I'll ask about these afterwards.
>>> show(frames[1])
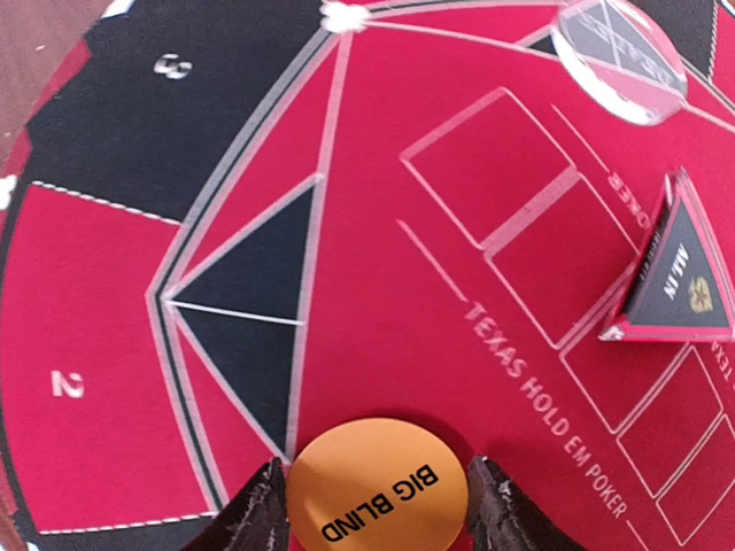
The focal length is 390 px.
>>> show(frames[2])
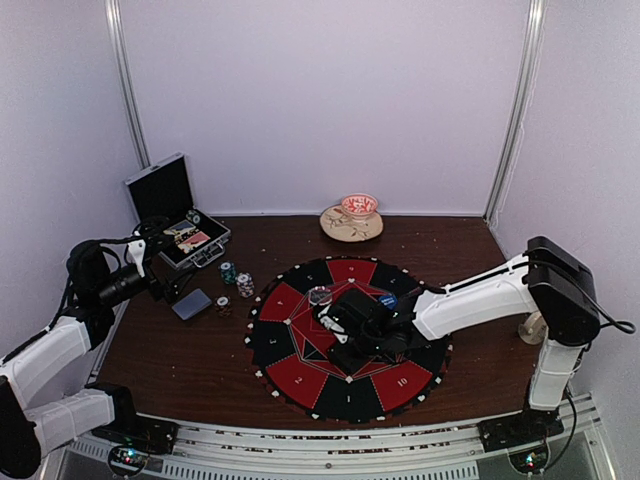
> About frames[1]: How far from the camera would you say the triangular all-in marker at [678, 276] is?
0.101 meters
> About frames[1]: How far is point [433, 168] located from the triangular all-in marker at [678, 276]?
0.089 meters
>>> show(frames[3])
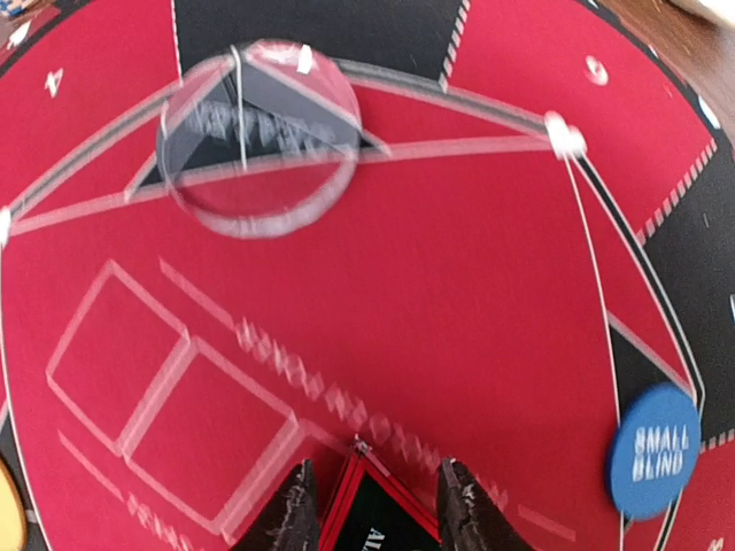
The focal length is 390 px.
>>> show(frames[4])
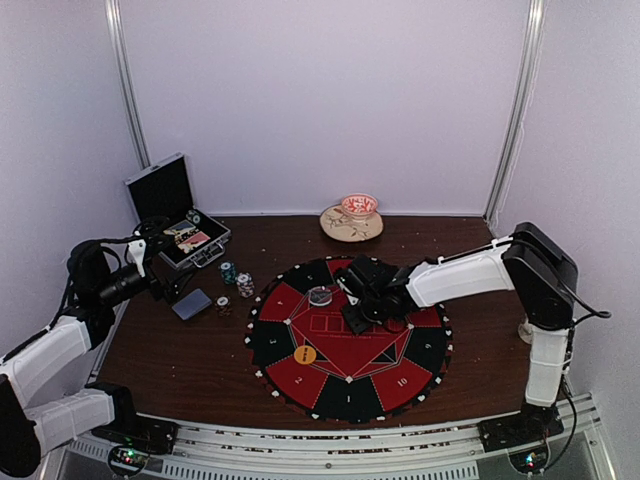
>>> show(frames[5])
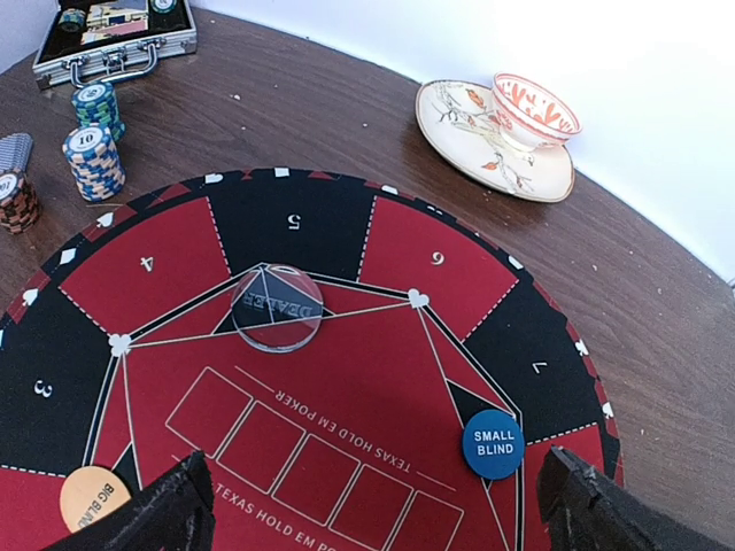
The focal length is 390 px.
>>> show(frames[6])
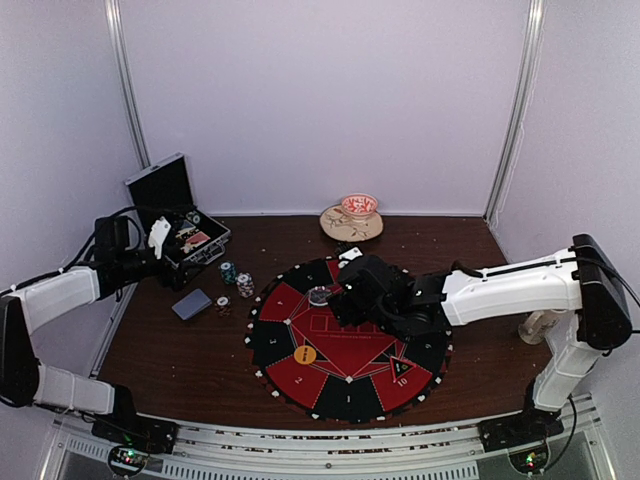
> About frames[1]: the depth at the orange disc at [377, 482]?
0.089 meters
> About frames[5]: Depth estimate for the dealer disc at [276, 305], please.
0.246 meters
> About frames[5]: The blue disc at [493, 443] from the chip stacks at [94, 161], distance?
0.344 meters
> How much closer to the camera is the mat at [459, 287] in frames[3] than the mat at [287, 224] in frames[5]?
0.183 meters
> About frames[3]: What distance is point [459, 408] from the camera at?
0.102 meters
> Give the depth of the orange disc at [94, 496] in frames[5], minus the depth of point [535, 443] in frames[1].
0.056 meters
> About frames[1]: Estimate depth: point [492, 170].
0.110 meters
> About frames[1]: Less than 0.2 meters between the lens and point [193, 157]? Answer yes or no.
Yes
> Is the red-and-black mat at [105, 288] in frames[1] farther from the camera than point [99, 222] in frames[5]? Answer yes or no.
No
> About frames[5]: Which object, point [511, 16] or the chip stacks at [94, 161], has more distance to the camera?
Point [511, 16]
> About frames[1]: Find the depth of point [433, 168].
0.110 meters
